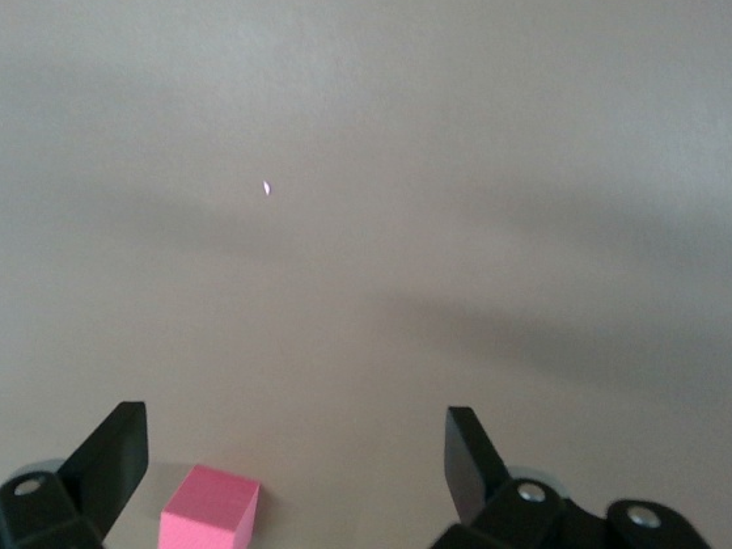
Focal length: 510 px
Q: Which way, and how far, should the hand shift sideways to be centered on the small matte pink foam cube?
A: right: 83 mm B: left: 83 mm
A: B
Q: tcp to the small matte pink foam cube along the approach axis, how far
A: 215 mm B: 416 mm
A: A
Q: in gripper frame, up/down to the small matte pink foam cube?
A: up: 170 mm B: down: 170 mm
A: B
